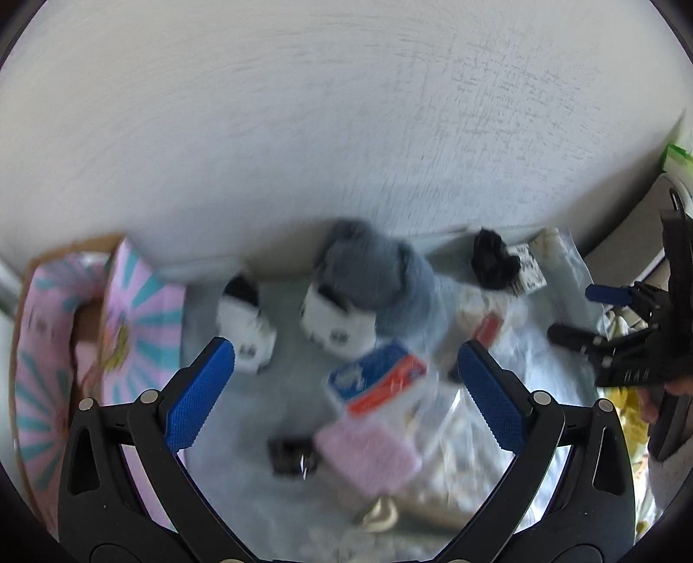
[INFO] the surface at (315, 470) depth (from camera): 18.4cm
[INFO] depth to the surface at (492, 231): 26.5cm
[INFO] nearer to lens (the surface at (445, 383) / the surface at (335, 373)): The surface at (335, 373)
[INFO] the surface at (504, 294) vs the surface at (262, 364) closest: The surface at (262, 364)
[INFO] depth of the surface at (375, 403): 17.7cm
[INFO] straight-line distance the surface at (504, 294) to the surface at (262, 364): 27.3cm
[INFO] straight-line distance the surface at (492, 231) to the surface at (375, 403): 22.1cm
